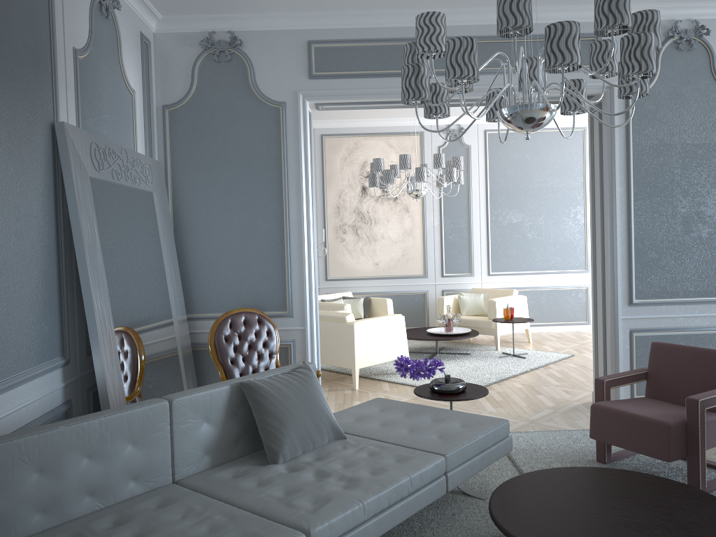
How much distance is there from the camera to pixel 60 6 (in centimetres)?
276

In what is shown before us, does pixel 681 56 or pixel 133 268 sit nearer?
pixel 133 268

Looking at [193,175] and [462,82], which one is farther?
[193,175]

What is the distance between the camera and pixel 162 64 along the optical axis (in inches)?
162

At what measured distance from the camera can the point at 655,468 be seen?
10.6 feet

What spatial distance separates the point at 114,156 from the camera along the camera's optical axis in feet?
10.5

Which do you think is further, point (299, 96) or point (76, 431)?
point (299, 96)

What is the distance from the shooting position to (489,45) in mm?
4155

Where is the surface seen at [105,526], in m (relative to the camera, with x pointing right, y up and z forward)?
(-0.80, -0.85, 1.96)

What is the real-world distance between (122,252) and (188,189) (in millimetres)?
1088

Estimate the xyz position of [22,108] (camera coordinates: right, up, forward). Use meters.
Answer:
(-1.30, 0.58, 2.41)

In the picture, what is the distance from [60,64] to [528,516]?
268 centimetres

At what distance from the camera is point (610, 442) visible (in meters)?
3.11

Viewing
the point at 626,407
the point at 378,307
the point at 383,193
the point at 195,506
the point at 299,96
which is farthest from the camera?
the point at 383,193

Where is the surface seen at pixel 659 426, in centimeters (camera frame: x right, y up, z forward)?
(141, -79, 289)

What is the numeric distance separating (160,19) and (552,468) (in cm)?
355

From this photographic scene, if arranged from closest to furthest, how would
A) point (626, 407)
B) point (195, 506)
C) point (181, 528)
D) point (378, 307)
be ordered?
point (181, 528) < point (195, 506) < point (626, 407) < point (378, 307)

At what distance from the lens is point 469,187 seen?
7.82 meters

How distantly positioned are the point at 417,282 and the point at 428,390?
4416mm

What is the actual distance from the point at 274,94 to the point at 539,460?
110 inches

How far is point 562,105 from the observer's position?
2782 mm

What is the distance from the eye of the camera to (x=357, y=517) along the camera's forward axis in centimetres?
205

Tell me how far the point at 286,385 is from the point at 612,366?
262cm
